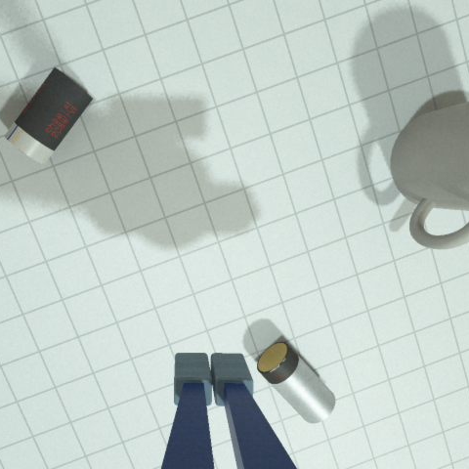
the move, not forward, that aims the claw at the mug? Go 0.169 metres right and 0.075 metres up.
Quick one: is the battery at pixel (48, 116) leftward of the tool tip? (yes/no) yes
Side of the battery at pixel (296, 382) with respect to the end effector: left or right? Confirmed: right.
